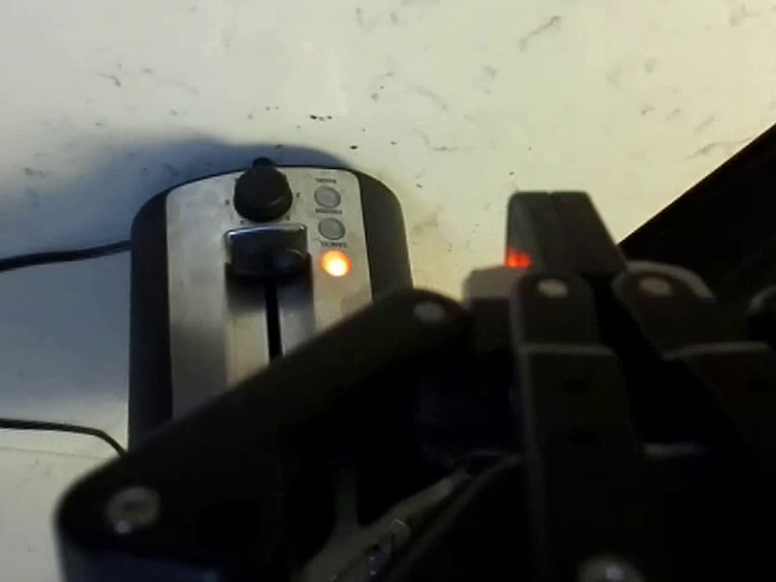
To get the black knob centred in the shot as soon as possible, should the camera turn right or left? Left
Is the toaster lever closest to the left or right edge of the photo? Left
